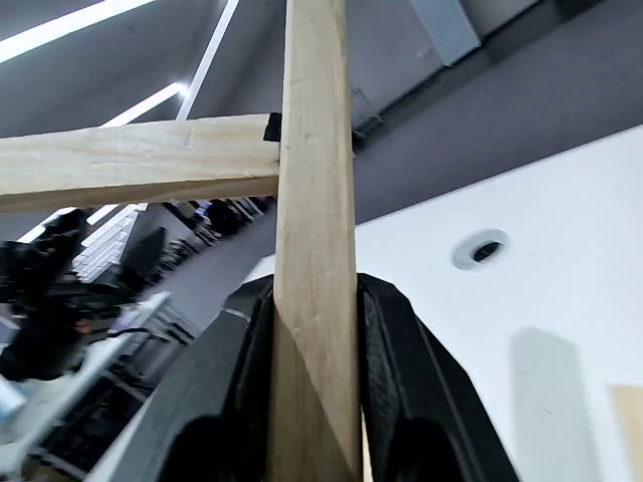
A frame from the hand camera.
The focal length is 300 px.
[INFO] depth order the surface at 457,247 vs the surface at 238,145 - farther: the surface at 457,247
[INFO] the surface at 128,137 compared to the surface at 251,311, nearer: the surface at 251,311
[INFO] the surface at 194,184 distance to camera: 111mm
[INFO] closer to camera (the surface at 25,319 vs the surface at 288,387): the surface at 288,387
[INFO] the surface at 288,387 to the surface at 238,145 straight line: 87mm
